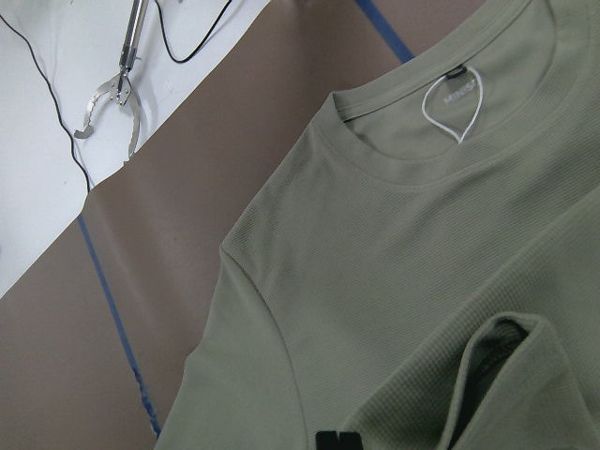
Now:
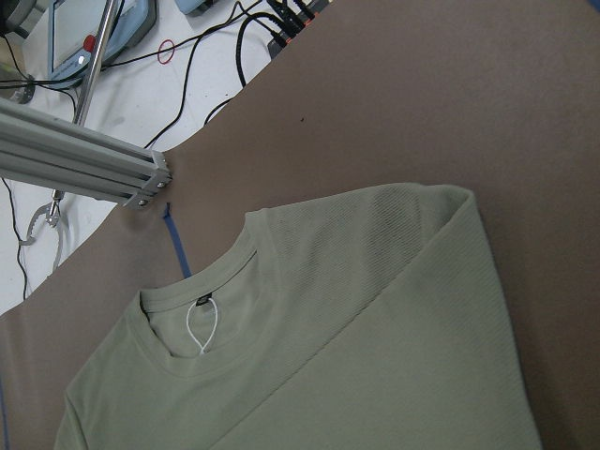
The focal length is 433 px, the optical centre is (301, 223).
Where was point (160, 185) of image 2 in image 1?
out of view
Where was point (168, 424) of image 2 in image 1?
[407, 247]
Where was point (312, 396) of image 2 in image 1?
out of view
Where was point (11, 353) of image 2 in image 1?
[115, 231]
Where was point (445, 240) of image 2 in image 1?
out of view
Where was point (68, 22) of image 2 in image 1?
out of view
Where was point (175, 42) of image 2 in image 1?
out of view
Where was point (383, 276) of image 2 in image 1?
out of view
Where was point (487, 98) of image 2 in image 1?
out of view
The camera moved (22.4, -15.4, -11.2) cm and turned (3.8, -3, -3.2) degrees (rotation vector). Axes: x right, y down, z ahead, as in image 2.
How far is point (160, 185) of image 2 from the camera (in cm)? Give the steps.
Same point in image 1: out of view, so can't triangulate
Estimated depth ≈ 46.8 cm
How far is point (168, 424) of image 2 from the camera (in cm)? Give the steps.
Same point in image 1: (407, 247)
Lens distortion: small
Corrected for the turn = (407, 247) rotated by (-3.8, 3, 3.2) degrees = (430, 283)
Shift in x = 430 − 168 = 262 px
Pixels from centre = 430 − 301 = 129 px
Depth = (focal length × move right − pixels from centre × move ahead) ÷ shift = (433 × 22.4 − 129 × (-11.2)) ÷ 262 = (9699.2 − (-1444.8)) ÷ 262 = 11144 ÷ 262 = 42.5 cm
